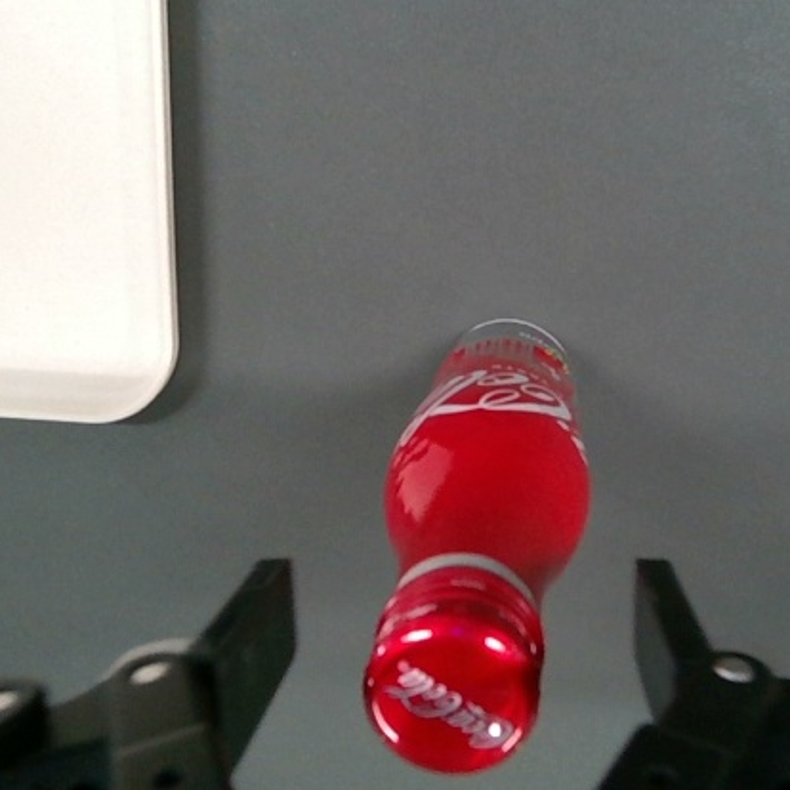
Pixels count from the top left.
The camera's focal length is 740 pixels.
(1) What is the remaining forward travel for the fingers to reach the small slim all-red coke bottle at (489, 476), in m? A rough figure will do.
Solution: 0.01 meters.
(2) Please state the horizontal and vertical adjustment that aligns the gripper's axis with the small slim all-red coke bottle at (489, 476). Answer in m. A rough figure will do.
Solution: 0.01 meters to the right and 0.02 meters up.
